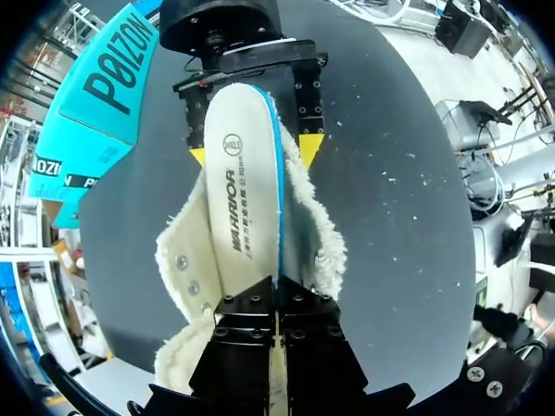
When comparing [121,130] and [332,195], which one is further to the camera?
[121,130]

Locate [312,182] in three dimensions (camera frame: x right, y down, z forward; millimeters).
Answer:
(33, -23, 179)

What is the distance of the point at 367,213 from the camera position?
16.6 cm

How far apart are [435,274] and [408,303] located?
0.042 metres

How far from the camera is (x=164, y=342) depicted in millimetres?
199

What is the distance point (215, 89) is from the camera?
0.694ft

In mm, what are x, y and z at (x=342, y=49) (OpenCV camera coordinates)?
(85, -211, 185)

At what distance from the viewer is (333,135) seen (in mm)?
179

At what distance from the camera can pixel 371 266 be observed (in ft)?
0.529

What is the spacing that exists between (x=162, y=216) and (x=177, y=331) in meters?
0.153

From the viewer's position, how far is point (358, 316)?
6.23 inches

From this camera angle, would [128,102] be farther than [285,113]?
Yes

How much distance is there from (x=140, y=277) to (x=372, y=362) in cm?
31.4

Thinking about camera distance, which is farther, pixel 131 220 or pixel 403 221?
pixel 131 220

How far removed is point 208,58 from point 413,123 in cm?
21.3

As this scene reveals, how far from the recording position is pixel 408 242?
0.156m

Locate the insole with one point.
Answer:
[242, 194]

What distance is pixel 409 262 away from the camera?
0.502ft
